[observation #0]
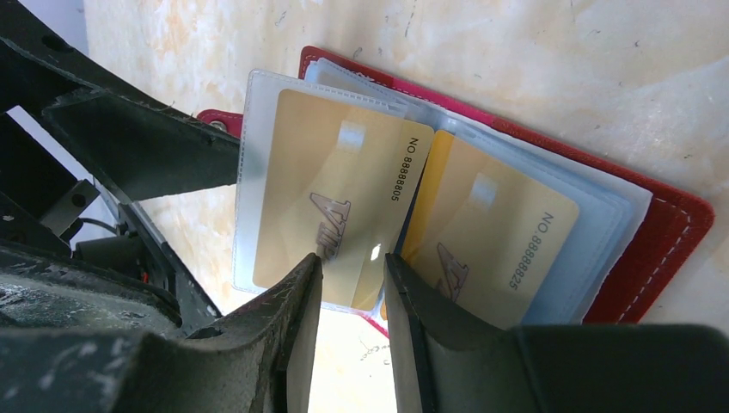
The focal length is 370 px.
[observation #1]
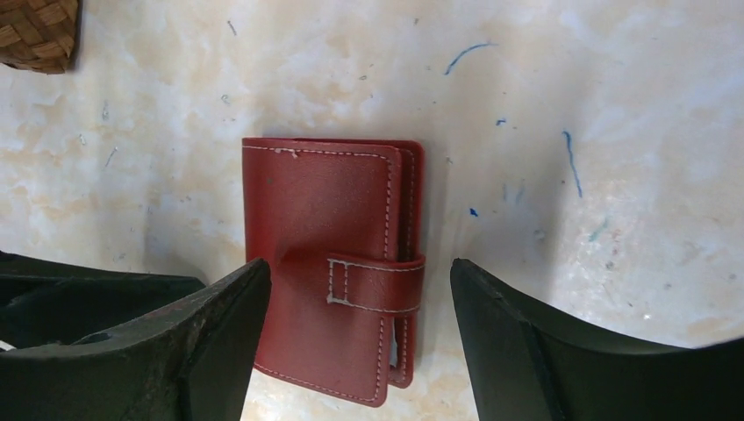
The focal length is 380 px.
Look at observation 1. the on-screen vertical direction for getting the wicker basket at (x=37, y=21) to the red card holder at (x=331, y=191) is down
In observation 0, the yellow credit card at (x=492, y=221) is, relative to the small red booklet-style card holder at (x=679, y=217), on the left.
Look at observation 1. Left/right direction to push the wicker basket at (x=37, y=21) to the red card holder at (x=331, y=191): right.
